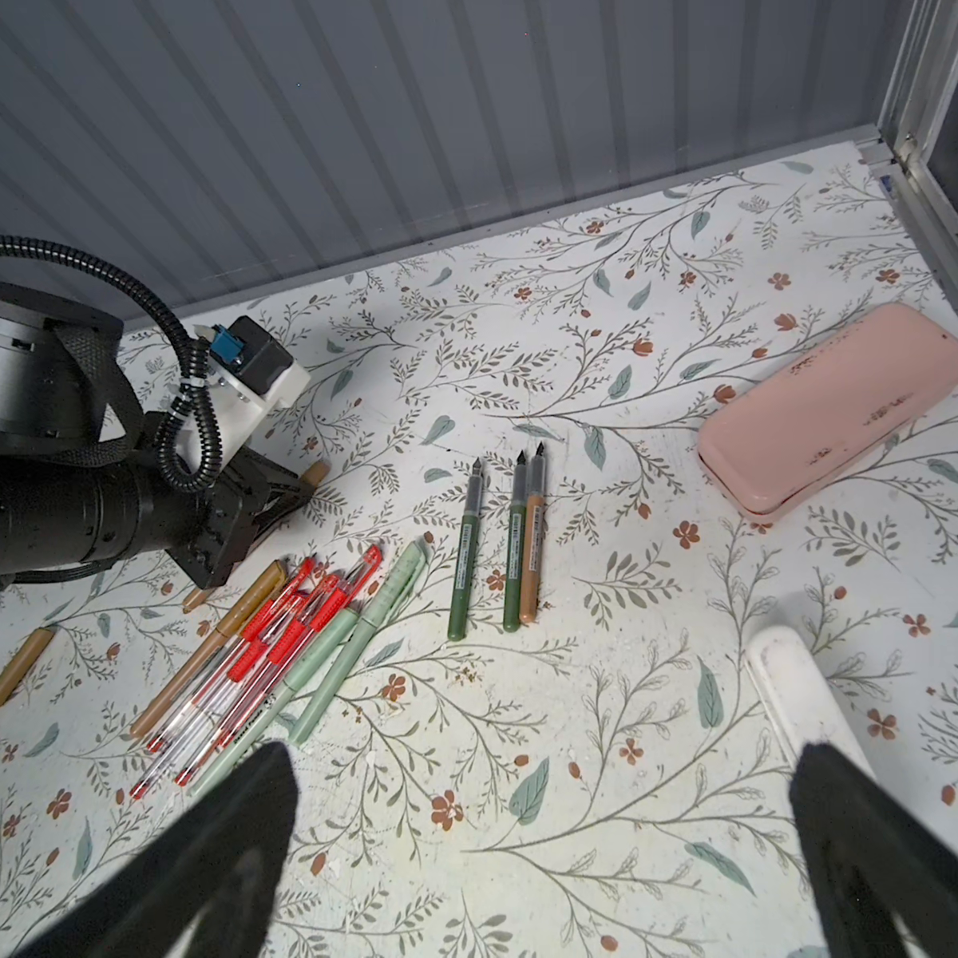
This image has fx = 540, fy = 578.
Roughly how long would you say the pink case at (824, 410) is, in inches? About 6.6 inches.
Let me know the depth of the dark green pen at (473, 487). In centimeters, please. Roughly 39.2 centimeters.
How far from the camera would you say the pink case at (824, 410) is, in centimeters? About 32.8 centimeters.
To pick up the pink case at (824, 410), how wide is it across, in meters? Maybe 0.070 meters.
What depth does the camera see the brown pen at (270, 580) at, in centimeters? Close to 39.3 centimeters.
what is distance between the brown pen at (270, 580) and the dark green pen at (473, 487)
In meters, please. ~0.162 meters
